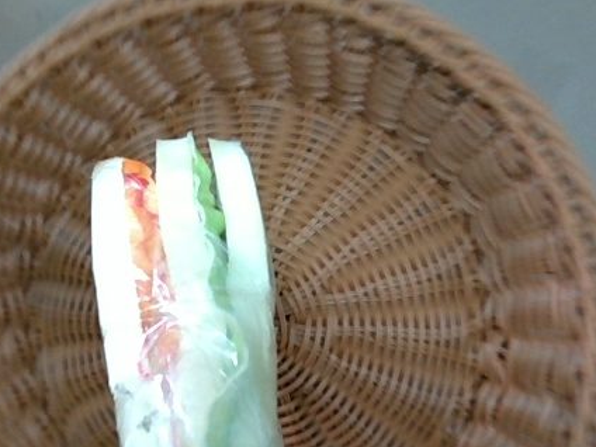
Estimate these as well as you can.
Query: How far off is the sandwich at 184,350 from the basket at 450,307 in mm? Answer in a sentence.
Result: They're about 163 mm apart.
Query: which one closer to camera, the basket at 450,307 or the sandwich at 184,350? Answer in a sentence.
Result: The sandwich is the nearer one.
Query: Distance from camera to point 153,48 minus distance to point 241,324: what is it in mm? Tell me briefly.
Result: 94 mm farther.
Query: What's the distance to point 243,401 from the camera position in mm? Answer in a sentence.
Result: I'd estimate 124 mm.
Query: Estimate the distance from the camera to point 477,63. [mm] Answer in a sentence.
Result: I'd say 212 mm.
Query: How far from the camera would you say point 10,408 is in mm? Tell me briefly.
Result: Around 246 mm.
Query: How far from the camera would you say point 342,120 is in mm? Tell me briefly.
Result: 256 mm.
Query: Report the depth value at point 575,322. [mm] Answer in a sentence.
Result: It's about 218 mm away.
